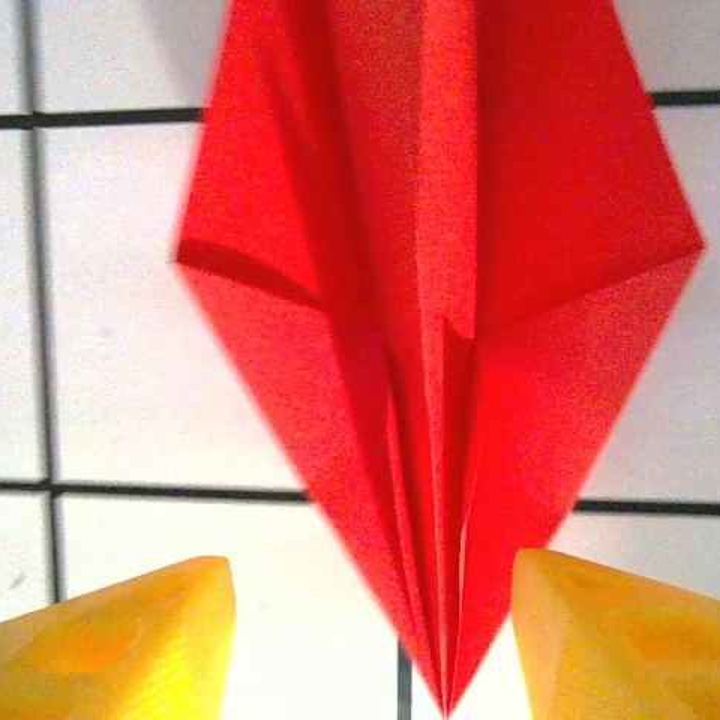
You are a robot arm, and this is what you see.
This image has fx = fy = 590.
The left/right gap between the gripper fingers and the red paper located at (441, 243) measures 1.7 centimeters right.
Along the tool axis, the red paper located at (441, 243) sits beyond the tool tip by 6.6 centimeters.
